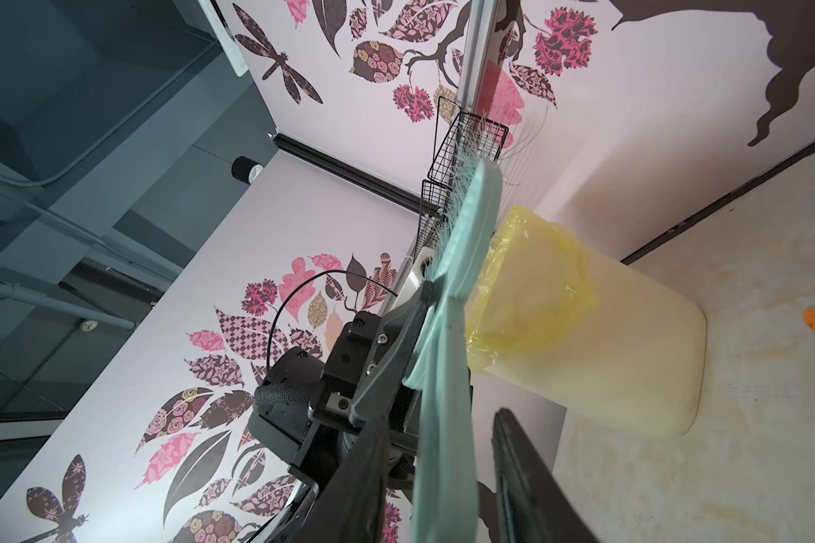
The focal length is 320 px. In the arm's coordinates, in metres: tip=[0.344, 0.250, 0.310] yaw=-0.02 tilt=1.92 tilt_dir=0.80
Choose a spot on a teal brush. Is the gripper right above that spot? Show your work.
Teal brush: pixel (447, 467)
Where the gripper would land: (435, 427)
Error right in the picture ~ -0.003 m
Error up in the picture ~ -0.022 m
Picture right, in the arm's axes = (cos(yaw), sin(yaw)) = (cos(-0.02), sin(-0.02)) = (1.000, -0.020)
Picture up, in the arm's axes = (-sin(yaw), cos(yaw)) = (0.020, 1.000)
Move = error right * picture right + error up * picture up = -0.003 * (1.000, -0.020) + (-0.022) * (0.020, 1.000) = (-0.003, -0.022) m
Target = tip + move = (0.344, 0.250) + (-0.003, -0.022) = (0.341, 0.228) m
Length of the move = sqrt((-0.003)**2 + (-0.022)**2) = 0.022 m
Lined up (within 0.02 m)? 0.022 >= 0.02, so no
